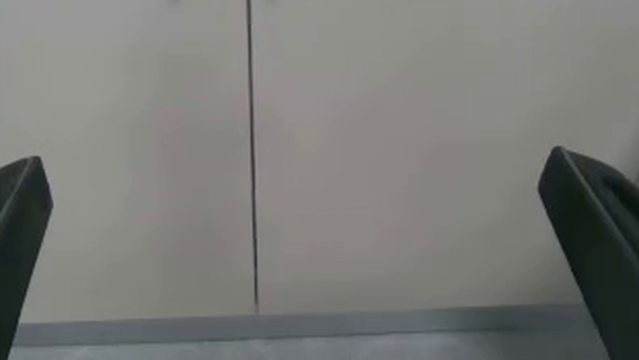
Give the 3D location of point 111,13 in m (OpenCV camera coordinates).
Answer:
(-0.178, -0.142, 0.559)

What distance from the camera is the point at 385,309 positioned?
2.734 ft

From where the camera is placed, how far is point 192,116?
0.633m

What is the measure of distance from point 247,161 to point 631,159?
1.289 ft

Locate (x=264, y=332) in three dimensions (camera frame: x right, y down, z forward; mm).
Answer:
(-77, 205, 895)

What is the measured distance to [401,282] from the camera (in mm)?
808

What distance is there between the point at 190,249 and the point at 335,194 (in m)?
0.176

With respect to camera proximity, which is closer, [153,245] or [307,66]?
[307,66]

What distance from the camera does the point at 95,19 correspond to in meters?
0.561

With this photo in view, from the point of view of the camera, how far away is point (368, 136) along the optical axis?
0.669 m

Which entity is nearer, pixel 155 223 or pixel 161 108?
pixel 161 108

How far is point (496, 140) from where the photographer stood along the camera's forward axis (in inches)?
27.10

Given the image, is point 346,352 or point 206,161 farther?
point 346,352

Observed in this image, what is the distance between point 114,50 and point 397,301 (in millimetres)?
453

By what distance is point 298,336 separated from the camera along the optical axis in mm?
906

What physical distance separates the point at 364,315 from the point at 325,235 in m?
0.194

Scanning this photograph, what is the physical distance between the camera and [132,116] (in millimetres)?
625

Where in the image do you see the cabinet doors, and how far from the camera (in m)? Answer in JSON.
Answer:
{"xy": [251, 54], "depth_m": 0.599}
